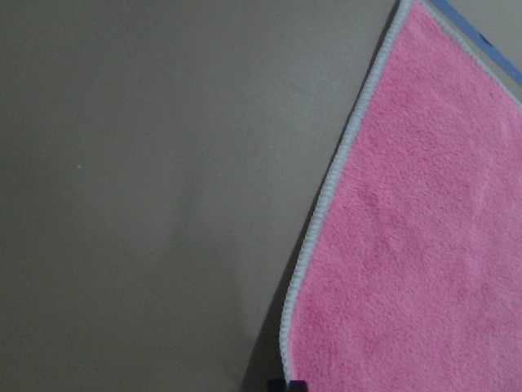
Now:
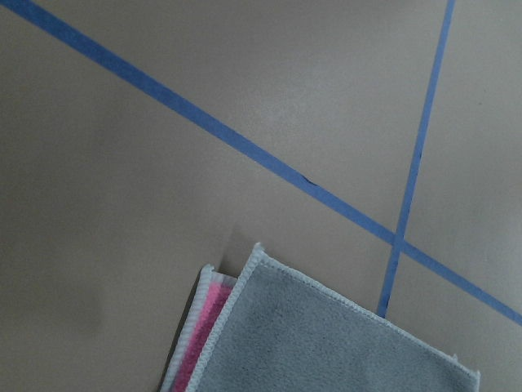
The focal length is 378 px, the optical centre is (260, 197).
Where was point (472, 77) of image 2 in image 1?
out of view
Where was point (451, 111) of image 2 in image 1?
out of view
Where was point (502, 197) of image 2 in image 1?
out of view
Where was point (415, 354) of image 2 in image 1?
out of view
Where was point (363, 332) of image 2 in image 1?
out of view
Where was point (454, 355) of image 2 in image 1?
out of view
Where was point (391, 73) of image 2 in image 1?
out of view
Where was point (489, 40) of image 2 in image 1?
out of view
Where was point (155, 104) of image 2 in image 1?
out of view
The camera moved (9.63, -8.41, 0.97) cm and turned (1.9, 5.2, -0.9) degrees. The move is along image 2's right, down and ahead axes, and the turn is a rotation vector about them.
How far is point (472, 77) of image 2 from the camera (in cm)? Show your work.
Same point in image 1: out of view, so can't triangulate
Depth by eye: about 38.7 cm
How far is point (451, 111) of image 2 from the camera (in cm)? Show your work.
Same point in image 1: out of view, so can't triangulate
Depth by eye: about 36.0 cm
